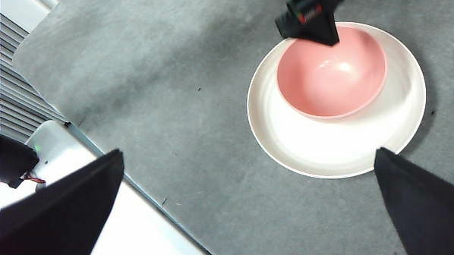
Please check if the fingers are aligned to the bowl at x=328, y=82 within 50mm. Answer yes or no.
No.
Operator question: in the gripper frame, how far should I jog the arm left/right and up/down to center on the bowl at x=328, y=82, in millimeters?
right by 98, then down by 88
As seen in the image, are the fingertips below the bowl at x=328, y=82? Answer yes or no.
Yes.
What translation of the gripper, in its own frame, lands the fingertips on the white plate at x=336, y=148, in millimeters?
right by 98, then down by 141, then forward by 224
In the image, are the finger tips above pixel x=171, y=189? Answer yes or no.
Yes.
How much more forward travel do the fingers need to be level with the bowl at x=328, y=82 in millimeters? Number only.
290
